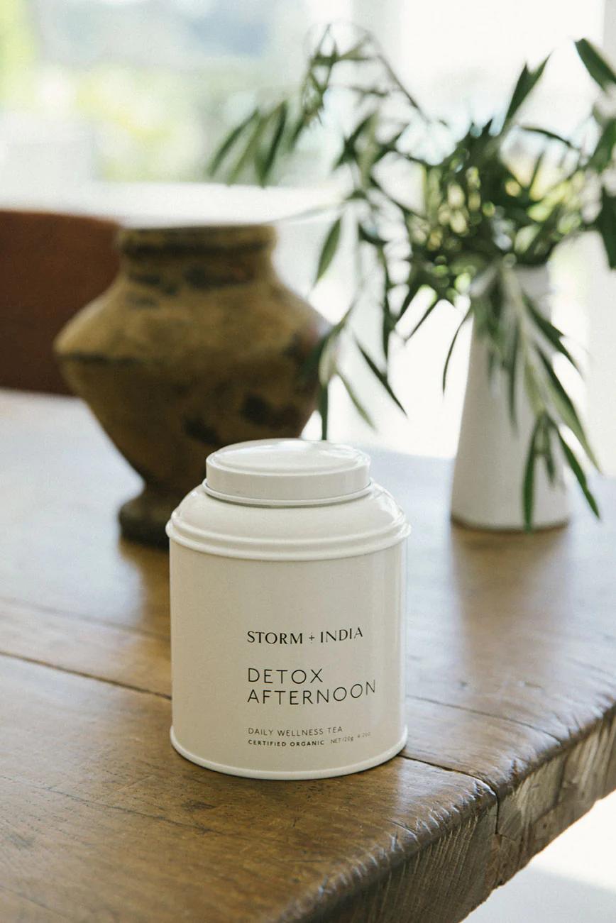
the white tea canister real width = 10.2 cm
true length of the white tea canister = 15.0 cm
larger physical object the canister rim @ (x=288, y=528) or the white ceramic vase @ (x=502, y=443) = the white ceramic vase
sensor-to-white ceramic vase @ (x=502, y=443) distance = 117.4 cm
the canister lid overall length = 7.2 cm
